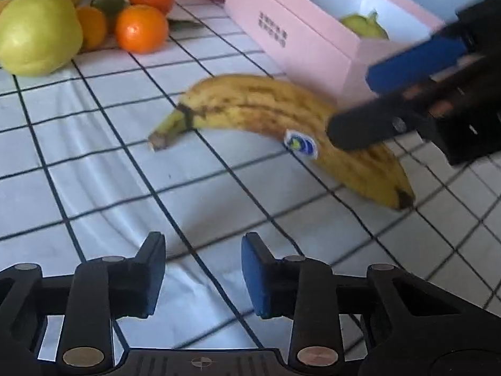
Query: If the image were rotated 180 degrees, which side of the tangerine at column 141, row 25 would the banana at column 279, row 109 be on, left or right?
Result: left
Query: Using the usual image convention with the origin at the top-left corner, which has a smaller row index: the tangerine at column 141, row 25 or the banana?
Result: the tangerine
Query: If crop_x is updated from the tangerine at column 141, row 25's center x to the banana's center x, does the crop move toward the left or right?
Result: right
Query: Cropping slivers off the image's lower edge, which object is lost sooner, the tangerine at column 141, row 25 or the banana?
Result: the banana
